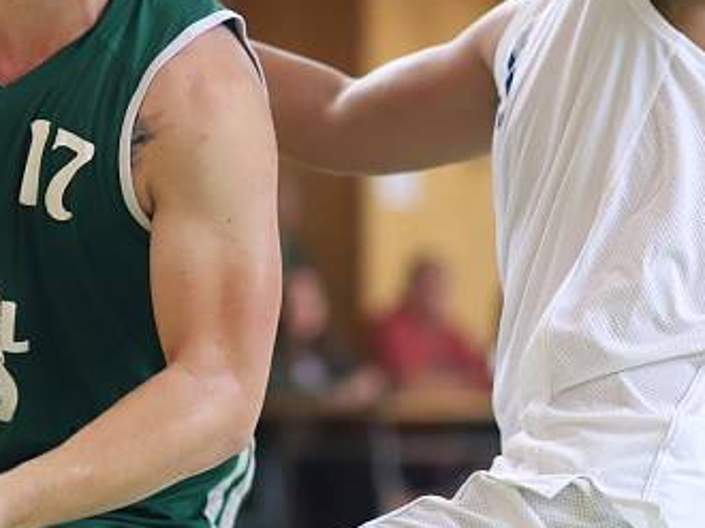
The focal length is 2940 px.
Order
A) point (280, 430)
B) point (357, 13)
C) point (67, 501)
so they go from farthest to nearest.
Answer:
1. point (357, 13)
2. point (280, 430)
3. point (67, 501)

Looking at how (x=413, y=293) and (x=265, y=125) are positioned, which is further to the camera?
(x=413, y=293)

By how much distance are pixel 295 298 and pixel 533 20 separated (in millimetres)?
8767

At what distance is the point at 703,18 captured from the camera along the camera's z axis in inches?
143

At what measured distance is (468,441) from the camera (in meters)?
12.7

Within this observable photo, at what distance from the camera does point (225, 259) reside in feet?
11.7

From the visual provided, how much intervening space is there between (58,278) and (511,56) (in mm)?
711

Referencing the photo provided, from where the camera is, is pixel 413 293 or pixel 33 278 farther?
pixel 413 293

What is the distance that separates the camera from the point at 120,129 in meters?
3.67

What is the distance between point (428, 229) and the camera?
14.8 m

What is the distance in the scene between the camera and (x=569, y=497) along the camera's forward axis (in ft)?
11.8

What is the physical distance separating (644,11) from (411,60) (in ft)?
2.41

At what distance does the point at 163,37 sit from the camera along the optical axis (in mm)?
3725

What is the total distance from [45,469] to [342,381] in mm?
9521

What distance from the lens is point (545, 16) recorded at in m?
3.85

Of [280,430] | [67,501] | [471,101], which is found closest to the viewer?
[67,501]

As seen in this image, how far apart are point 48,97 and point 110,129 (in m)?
0.10

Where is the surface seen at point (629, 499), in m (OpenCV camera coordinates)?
(0.33, 0.28, 3.58)

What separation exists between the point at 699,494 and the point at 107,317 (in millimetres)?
777

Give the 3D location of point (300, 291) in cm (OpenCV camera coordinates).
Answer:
(-23, 12, 1270)

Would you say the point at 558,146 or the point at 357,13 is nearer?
the point at 558,146

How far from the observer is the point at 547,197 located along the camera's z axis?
377 cm

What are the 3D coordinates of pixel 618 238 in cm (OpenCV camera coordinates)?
(33, -3, 366)
